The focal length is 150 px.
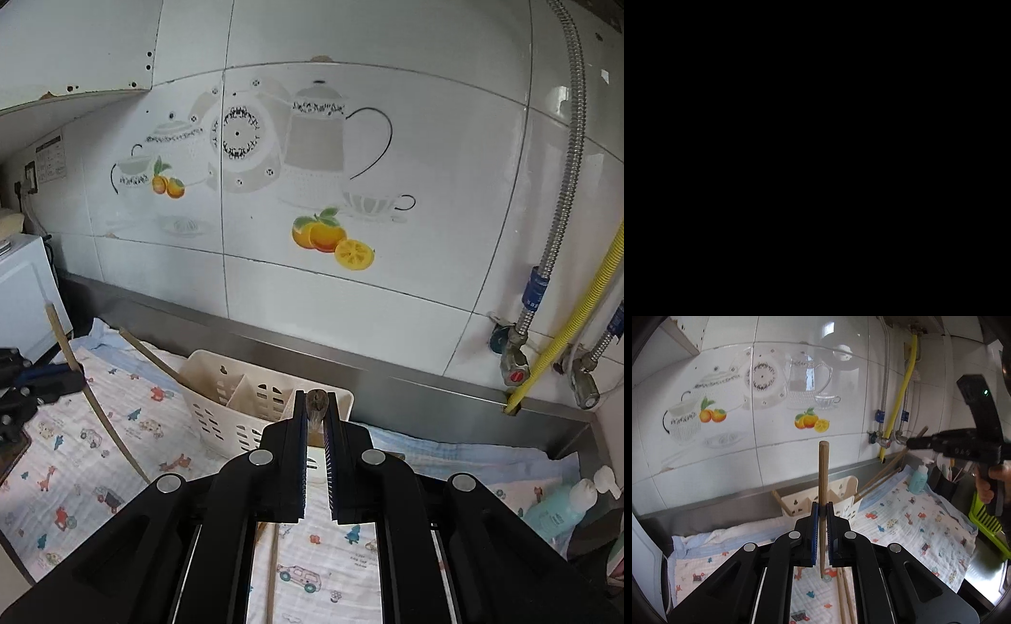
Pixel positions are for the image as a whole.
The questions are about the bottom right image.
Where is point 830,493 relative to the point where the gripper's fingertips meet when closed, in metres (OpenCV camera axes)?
(0.018, 0.024, 0.221)

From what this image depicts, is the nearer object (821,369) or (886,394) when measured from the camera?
(821,369)

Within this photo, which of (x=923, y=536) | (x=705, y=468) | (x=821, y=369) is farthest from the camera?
(x=923, y=536)

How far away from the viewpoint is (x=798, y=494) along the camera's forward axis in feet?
1.00

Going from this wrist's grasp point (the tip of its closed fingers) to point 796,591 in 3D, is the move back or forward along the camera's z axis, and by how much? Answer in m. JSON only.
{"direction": "forward", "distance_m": 0.094}

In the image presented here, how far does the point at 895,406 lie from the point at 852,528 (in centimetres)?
42.8

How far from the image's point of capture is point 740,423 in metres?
0.27

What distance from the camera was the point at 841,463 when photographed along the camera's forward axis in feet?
1.57

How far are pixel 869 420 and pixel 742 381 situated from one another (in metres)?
0.40

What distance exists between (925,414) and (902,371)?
0.22 m

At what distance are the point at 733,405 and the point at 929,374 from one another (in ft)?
2.40

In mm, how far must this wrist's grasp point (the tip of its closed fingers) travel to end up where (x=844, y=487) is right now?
250

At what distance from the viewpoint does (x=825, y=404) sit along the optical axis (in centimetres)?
35.4

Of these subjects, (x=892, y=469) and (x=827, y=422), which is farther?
(x=892, y=469)

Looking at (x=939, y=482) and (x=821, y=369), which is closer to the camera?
(x=821, y=369)

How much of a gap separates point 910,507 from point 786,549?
20.81 inches

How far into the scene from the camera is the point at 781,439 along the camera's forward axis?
1.113 ft

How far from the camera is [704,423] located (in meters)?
0.22

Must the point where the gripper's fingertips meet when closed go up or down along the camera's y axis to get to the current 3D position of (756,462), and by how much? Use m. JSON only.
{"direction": "up", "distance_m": 0.052}

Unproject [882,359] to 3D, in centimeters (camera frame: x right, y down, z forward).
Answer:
(20.3, -37.4, 36.6)

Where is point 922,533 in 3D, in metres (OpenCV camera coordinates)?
(0.314, 0.203, 0.353)

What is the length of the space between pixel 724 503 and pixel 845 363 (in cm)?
48.7

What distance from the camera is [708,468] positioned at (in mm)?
267

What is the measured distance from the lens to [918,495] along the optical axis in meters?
0.52

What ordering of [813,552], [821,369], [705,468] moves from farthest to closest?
1. [821,369]
2. [705,468]
3. [813,552]

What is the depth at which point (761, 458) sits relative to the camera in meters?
0.33

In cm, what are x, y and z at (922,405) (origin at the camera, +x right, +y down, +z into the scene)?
(44.8, -28.9, 50.1)
